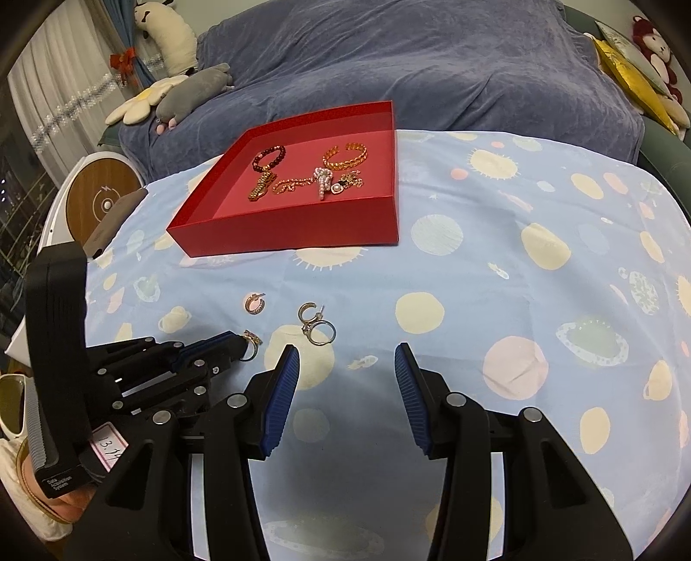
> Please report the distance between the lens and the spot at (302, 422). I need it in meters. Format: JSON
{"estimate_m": 0.151}
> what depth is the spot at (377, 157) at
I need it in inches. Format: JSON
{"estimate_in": 12.0}
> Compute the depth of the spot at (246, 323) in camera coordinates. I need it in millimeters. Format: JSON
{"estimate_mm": 205}
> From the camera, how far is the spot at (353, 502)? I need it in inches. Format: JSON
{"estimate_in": 4.5}
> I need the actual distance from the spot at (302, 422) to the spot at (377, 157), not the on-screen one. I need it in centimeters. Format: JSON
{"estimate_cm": 29.6}
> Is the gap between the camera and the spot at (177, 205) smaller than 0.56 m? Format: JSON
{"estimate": true}
